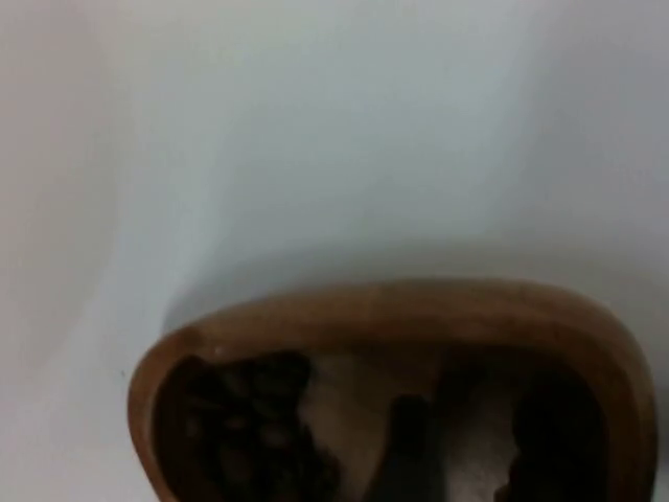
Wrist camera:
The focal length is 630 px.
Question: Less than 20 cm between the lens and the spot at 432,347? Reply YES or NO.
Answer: YES.

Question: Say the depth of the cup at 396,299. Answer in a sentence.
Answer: The distance between the camera and the cup at 396,299 comes out to 12.3 cm.

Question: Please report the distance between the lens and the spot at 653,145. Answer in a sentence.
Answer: The spot at 653,145 appears at a camera distance of 11.2 cm.

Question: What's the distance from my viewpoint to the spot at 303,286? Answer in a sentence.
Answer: From the viewpoint of this photo, the spot at 303,286 is 12.7 cm away.

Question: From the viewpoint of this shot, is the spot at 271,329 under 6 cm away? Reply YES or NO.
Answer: NO.

